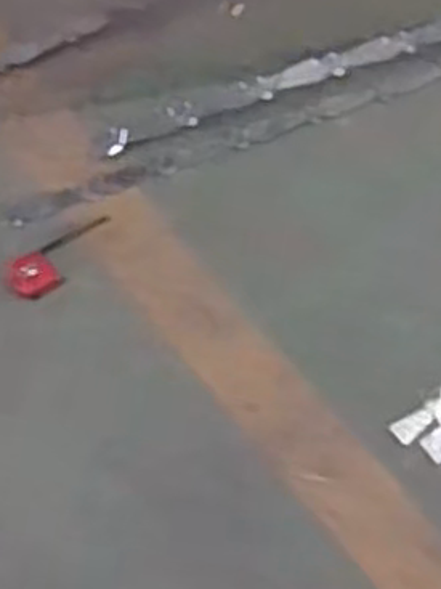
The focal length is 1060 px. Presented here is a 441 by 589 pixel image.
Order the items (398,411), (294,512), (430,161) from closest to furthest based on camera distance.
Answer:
(294,512), (398,411), (430,161)

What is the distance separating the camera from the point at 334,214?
162.8 centimetres

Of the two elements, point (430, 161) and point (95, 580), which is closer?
point (95, 580)

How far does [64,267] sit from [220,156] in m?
0.303

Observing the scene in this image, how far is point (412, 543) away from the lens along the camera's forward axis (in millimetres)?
1358

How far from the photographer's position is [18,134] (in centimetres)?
170.0

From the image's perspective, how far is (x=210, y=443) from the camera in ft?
4.603

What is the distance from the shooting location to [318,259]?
1603 millimetres

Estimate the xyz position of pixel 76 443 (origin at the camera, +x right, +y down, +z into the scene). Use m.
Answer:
(-0.193, 0.200, 1.427)

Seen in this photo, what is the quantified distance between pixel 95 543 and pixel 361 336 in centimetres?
48.4

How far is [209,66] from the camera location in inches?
68.49

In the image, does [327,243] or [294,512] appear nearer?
[294,512]

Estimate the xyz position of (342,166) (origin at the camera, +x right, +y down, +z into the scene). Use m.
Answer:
(0.190, -0.199, 1.657)

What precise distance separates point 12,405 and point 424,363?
578 mm

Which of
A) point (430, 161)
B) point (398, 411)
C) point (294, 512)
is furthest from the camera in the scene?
point (430, 161)

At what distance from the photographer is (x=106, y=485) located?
1.407m

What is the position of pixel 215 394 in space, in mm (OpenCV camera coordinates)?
(-6, 138, 1468)

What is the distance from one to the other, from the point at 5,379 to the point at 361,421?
0.495m

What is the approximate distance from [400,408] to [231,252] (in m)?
0.350

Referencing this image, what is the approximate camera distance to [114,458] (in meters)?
1.416

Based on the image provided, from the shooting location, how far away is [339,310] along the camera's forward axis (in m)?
1.577

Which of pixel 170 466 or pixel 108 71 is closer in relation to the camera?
pixel 170 466

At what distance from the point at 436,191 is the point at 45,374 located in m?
0.646
